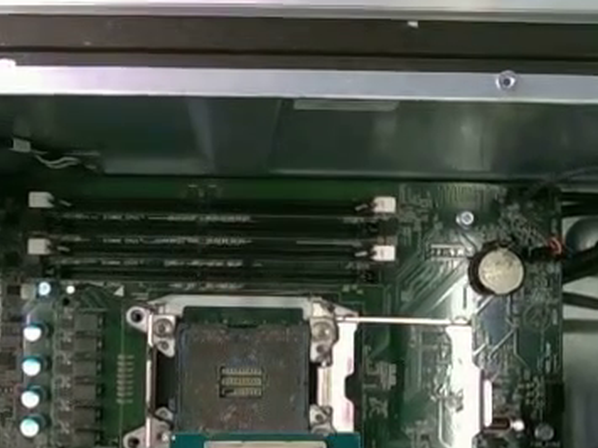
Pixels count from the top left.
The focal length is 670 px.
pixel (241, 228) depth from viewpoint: 30 cm.
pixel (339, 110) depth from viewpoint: 21 cm.
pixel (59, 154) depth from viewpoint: 27 cm.
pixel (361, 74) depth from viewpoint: 16 cm.
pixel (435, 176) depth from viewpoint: 30 cm.
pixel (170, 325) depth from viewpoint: 28 cm.
